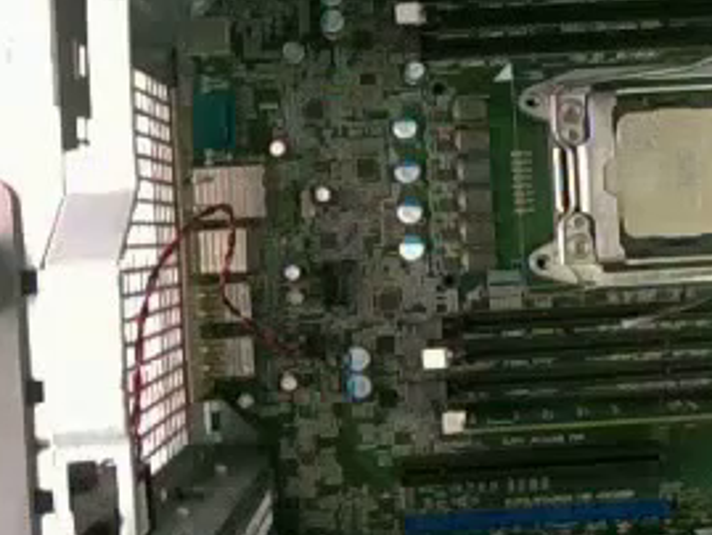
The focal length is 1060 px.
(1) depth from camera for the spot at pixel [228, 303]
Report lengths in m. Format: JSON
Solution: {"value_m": 0.352}
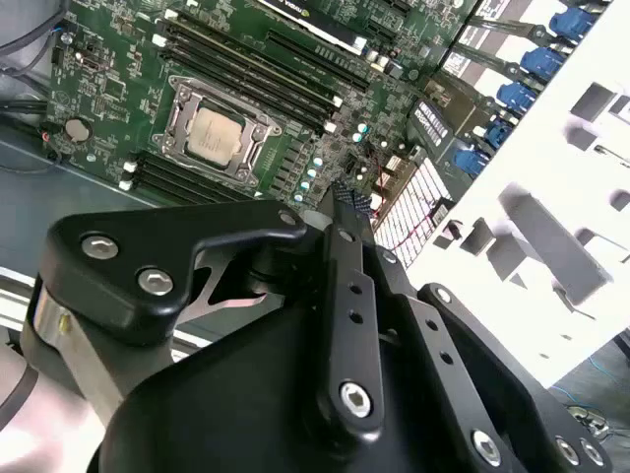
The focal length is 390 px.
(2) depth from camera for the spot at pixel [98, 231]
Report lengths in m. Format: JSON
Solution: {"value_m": 0.076}
